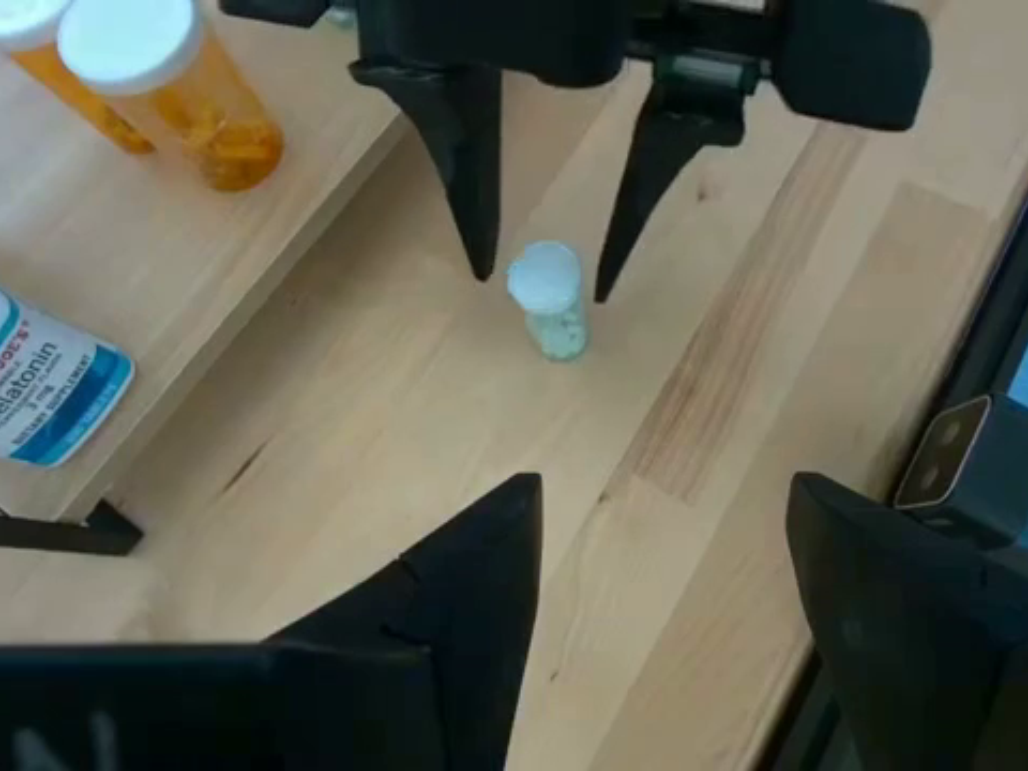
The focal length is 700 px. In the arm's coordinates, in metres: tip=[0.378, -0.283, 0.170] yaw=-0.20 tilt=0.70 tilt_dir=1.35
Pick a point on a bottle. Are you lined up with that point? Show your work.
Bottle: pixel (20, 382)
Where the gripper would land if lowered straight down: (622, 592)
Offset right in the picture ≈ -0.190 m
Offset up in the picture ≈ 0.057 m
Picture right, in the arm's axes = (cos(yaw), sin(yaw)) = (cos(-0.20), sin(-0.20)) = (0.980, -0.199)
Picture up, in the arm's axes = (-sin(yaw), cos(yaw)) = (0.199, 0.980)
Move = offset right × picture right + offset up × picture up = -0.190 × (0.980, -0.199) + 0.057 × (0.199, 0.980) = (-0.175, 0.094) m
Goal = tip + move = (0.378, -0.283) + (-0.175, 0.094) = (0.203, -0.189) m
Length of the move = √((-0.175)² + 0.094²) = 0.199 m
Lined up (within 0.02 m)? 0.199 ≥ 0.02, so no
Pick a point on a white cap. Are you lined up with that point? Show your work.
White cap: pixel (129, 39)
Where the gripper would land if lowered straight down: (622, 592)
Offset right in the picture ≈ -0.161 m
Offset up in the picture ≈ 0.163 m
Picture right, in the arm's axes = (cos(yaw), sin(yaw)) = (cos(-0.20), sin(-0.20)) = (0.980, -0.199)
Picture up, in the arm's axes = (-sin(yaw), cos(yaw)) = (0.199, 0.980)
Move = offset right × picture right + offset up × picture up = -0.161 × (0.980, -0.199) + 0.163 × (0.199, 0.980) = (-0.125, 0.192) m
Goal = tip + move = (0.378, -0.283) + (-0.125, 0.192) = (0.253, -0.091) m
Length of the move = √((-0.125)² + 0.192²) = 0.229 m
Lined up (within 0.02 m)? 0.229 ≥ 0.02, so no
